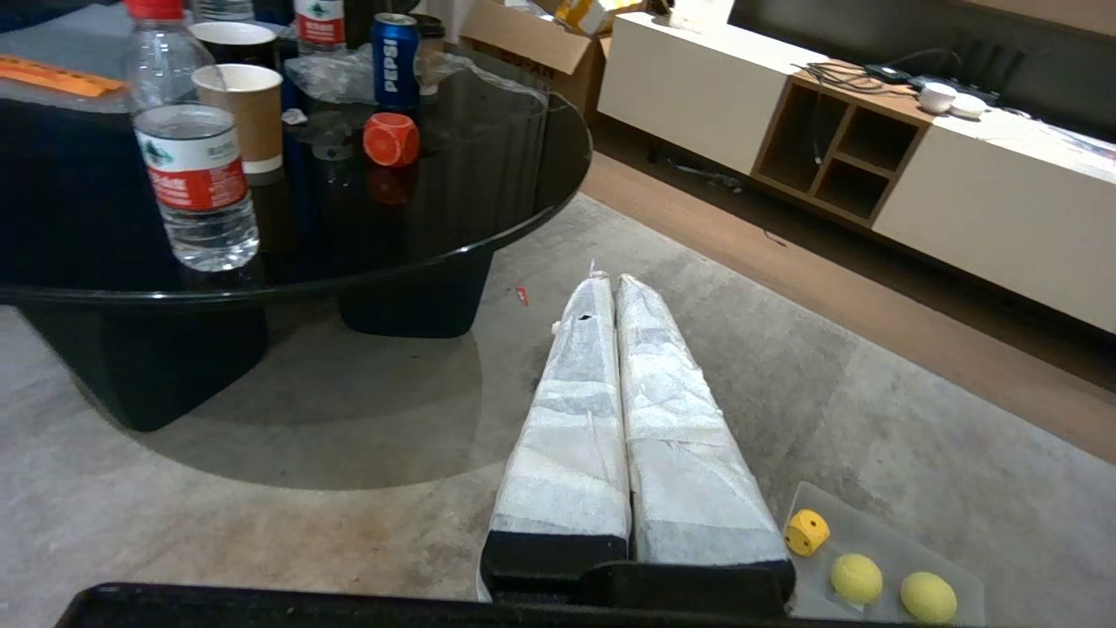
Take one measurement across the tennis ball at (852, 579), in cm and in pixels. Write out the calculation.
True size ≈ 6.8 cm
Endpoints: (831, 579), (881, 579)
Size in the image = 881 - 831 = 50 px
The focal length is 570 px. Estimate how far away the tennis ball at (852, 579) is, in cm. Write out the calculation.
Depth = focal length · true size / size in the image = 570 · 6.8 / 50 = 77.5 cm
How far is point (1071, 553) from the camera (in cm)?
94.8
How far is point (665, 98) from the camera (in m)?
1.860
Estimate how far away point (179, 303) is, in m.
0.450
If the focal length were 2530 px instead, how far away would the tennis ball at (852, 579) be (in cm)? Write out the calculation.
Depth = focal length · true size / size in the image = 2530 · 6.8 / 50 = 344.1 cm
